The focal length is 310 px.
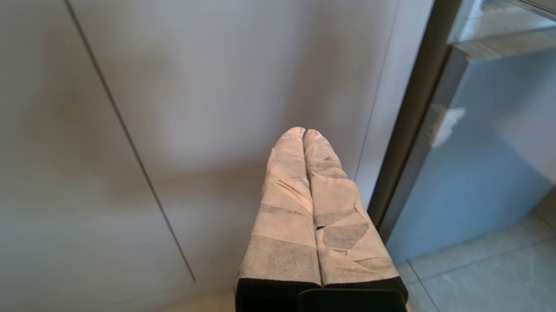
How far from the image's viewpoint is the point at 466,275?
1.057m

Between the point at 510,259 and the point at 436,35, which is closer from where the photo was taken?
the point at 436,35

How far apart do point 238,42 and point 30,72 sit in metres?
0.267

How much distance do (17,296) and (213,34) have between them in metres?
0.735

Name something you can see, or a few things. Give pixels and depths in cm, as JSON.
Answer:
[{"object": "pale cabinet door", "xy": [185, 100], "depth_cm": 48.3}]

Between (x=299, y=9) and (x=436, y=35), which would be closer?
(x=299, y=9)

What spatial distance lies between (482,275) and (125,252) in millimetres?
1114

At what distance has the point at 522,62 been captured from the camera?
21.46 inches

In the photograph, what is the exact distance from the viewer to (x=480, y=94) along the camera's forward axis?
1.867ft

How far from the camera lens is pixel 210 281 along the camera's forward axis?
938mm

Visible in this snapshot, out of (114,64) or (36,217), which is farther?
(36,217)

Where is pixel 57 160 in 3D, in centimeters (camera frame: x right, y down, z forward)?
(-34.5, 0.7, 48.0)

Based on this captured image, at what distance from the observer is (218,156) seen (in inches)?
23.04

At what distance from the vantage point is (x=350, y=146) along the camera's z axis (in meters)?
0.691

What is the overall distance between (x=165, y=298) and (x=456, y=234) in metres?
0.950

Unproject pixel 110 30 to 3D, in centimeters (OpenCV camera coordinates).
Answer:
(-20.8, -15.5, 38.1)

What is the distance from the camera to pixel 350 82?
565 millimetres

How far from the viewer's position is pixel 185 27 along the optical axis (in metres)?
0.409
